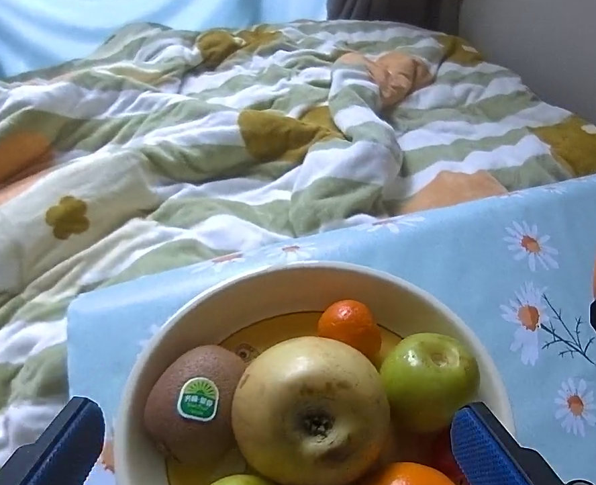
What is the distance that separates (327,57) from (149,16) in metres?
0.681

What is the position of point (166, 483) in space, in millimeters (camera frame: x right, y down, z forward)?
(-65, 119, 173)

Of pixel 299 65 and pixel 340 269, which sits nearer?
pixel 340 269

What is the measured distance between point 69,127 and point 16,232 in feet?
0.835

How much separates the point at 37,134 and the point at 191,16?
0.832 metres

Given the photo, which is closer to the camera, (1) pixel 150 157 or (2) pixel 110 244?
(2) pixel 110 244

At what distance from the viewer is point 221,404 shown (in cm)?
17.5

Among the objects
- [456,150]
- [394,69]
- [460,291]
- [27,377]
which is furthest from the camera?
[394,69]

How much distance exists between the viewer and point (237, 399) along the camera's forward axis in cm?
16.5

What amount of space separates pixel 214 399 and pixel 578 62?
117.5 cm

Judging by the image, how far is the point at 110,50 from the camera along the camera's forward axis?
3.052 feet

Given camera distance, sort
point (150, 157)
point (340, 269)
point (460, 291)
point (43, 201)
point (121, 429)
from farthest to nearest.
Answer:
point (150, 157)
point (43, 201)
point (460, 291)
point (340, 269)
point (121, 429)

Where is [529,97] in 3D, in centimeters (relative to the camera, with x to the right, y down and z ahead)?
(53.1, -34.4, 80.7)

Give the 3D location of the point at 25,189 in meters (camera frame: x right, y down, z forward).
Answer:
(-0.420, -0.093, 0.540)

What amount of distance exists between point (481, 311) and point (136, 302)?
0.773 ft

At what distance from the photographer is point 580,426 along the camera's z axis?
20.3 cm

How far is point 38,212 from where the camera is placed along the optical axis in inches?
20.22

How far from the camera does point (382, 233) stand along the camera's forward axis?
1.020ft

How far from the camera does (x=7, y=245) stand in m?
0.483

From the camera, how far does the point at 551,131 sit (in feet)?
2.234

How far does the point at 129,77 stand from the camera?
74.1 centimetres

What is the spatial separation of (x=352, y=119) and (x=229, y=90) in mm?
327

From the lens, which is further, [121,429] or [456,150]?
[456,150]
